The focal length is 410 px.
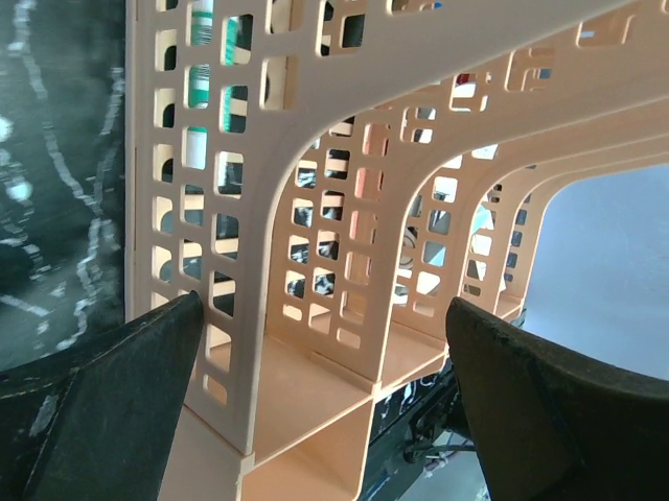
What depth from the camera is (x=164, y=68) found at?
0.506ft

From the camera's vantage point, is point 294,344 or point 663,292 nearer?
point 294,344

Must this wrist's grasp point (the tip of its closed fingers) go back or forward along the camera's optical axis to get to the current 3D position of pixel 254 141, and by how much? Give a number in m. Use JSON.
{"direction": "back", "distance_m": 0.027}

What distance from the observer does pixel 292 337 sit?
22.8 centimetres

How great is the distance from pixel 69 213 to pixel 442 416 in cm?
49.6

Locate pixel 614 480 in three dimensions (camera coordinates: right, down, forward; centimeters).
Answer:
(4.6, 3.6, 6.5)

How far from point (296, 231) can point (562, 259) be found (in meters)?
0.609

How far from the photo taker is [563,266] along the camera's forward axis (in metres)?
0.677

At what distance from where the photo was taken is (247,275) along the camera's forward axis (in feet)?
0.420

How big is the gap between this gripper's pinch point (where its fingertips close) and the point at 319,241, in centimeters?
7.5

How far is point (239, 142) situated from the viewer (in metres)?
0.126

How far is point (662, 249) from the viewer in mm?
585

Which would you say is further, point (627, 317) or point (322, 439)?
point (627, 317)

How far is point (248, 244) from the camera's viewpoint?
0.125 meters

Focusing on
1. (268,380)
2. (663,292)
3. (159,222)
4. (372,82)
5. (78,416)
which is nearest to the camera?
(78,416)

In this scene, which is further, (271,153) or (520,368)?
(271,153)

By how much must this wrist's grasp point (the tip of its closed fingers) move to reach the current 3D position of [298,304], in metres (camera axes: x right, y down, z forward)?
(-0.014, 0.009, 0.075)

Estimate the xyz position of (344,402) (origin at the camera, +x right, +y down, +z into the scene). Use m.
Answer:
(0.008, 0.069, 0.190)

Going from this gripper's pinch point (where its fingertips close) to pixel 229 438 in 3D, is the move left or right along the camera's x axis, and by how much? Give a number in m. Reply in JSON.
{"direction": "left", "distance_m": 0.032}

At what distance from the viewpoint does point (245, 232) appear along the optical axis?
12.6 cm

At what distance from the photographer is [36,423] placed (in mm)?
65

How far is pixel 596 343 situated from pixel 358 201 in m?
0.667

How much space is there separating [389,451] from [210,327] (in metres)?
0.372

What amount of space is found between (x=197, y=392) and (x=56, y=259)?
7.8cm

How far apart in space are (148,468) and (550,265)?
0.724m

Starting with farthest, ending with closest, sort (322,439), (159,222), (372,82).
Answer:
1. (322,439)
2. (159,222)
3. (372,82)

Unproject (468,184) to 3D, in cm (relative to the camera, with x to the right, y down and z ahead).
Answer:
(8.3, -4.1, 23.9)
